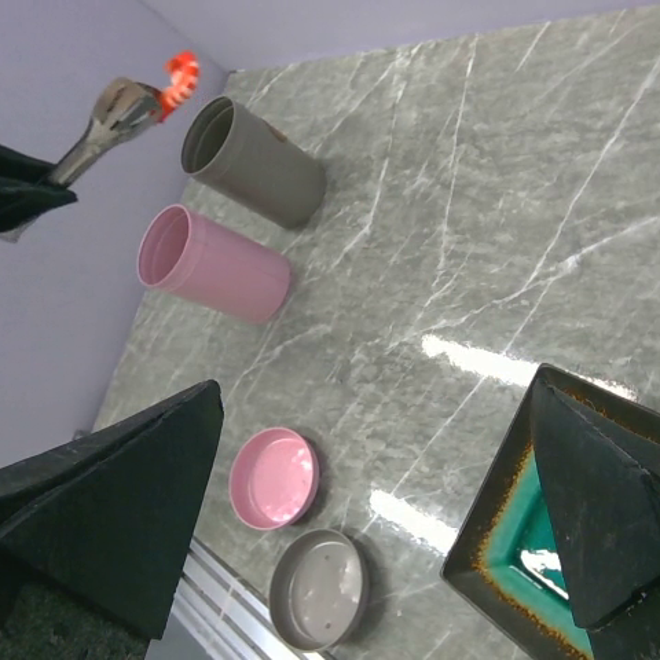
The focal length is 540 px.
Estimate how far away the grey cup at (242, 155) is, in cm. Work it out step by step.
Physical span ≈ 18.4 cm
Endpoints: (192, 127), (321, 200)
Apparent span = √((321 − 192)² + (200 − 127)²) = 148 px
Depth = focal length × physical span ÷ apparent span = 540 × 18.4 ÷ 148 = 67.1 cm
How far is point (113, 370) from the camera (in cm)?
96.6
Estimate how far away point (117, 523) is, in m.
0.094
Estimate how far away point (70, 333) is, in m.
0.898
